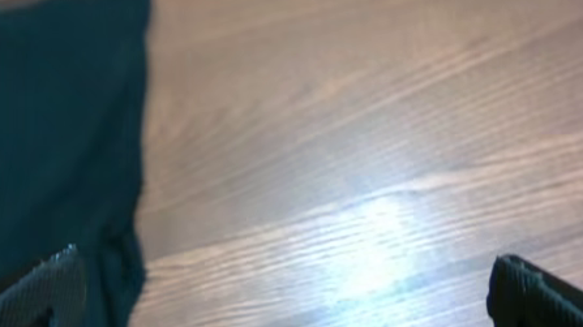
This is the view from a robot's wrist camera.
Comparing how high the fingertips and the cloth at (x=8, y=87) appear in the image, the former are lower.
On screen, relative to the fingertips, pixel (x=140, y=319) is lower.
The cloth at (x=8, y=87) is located 0.425 metres from the end effector's fingertips.
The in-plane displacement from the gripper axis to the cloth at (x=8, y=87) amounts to 0.277 metres left and 0.081 metres down.
